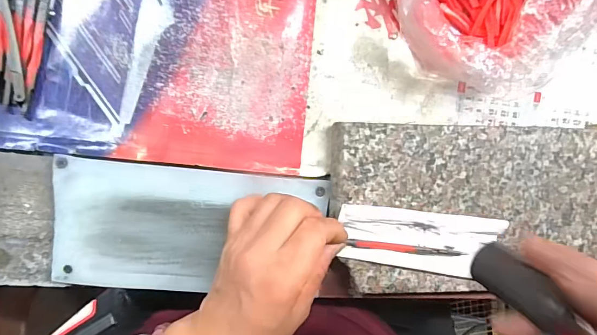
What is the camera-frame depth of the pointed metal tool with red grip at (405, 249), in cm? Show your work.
Opposite edges: (346, 242), (462, 255)
True size across the line of sight: about 8.9 cm
Size in the image = sqrt((462 - 346)^2 + (255 - 242)^2) = 117 px
Focal length: about 380 px
Distance = focal length * true size / size in the image = 380 * 8.9 / 117 = 28.9 cm
